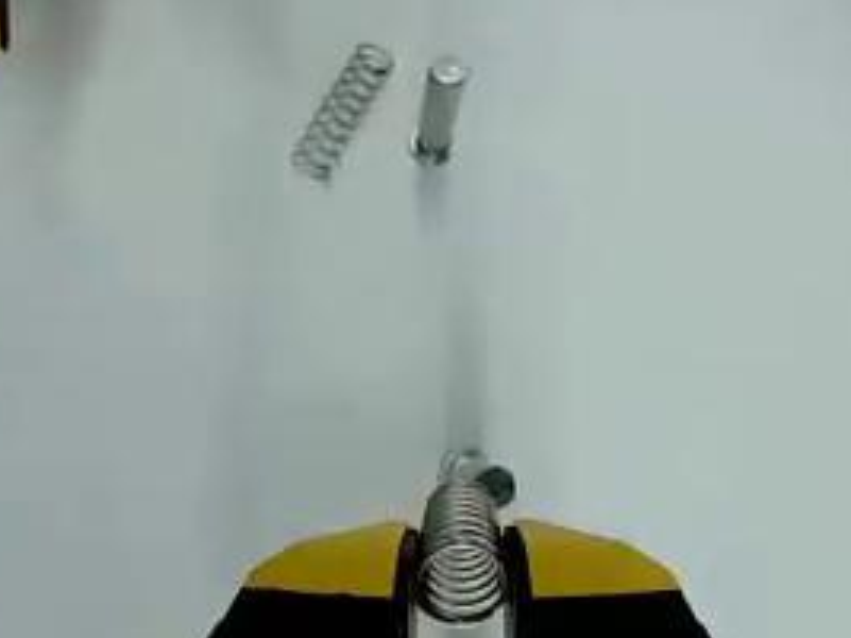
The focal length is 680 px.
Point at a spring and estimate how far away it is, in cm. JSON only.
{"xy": [358, 84], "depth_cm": 24.5}
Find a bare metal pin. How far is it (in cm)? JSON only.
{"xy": [444, 78], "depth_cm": 19.0}
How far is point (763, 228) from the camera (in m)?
0.250
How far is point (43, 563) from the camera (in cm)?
18.8
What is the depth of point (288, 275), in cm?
22.7
